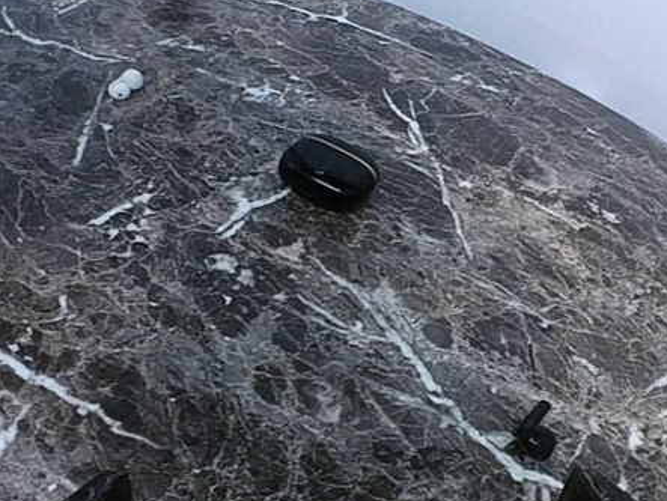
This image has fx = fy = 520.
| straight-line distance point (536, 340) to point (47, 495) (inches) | 9.2 |
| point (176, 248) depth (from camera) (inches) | 10.0 |
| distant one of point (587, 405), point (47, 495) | point (587, 405) |
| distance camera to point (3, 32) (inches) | 15.7 |
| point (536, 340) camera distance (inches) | 9.7 |
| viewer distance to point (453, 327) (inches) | 9.7 |
